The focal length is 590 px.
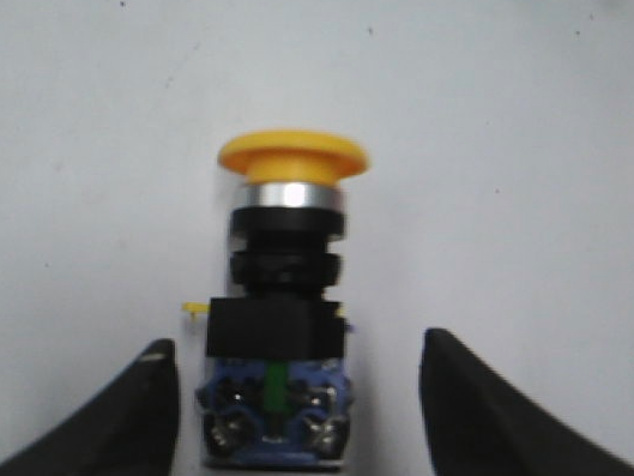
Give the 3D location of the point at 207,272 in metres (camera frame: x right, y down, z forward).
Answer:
(-0.030, 0.010, 0.164)

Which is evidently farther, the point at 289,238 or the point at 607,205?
the point at 607,205

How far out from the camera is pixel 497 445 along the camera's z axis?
7.7 centimetres

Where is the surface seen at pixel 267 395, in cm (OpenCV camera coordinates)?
(-1.1, 3.3, 12.7)

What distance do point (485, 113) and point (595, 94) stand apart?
38mm

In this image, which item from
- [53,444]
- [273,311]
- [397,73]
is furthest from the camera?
[397,73]

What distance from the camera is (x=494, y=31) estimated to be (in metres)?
0.183

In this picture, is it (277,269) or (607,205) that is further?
(607,205)

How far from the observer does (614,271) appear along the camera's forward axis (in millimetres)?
194

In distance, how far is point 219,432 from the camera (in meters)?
0.125

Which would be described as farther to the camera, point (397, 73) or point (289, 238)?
point (397, 73)

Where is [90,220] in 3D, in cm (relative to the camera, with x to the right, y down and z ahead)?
(-6.1, -0.5, 15.7)

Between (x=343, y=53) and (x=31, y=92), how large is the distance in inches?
3.41

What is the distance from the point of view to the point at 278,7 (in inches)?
6.60

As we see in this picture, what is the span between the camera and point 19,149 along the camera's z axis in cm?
15.3

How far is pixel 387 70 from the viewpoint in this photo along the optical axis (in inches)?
6.89

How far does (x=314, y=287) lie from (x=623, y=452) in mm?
128

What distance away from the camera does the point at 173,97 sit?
0.530ft

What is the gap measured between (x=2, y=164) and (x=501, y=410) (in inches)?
5.29

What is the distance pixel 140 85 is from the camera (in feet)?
0.524

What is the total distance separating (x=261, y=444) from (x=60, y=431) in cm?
5.2

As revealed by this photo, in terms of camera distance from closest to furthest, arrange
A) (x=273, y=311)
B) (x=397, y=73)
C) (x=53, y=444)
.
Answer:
(x=53, y=444), (x=273, y=311), (x=397, y=73)
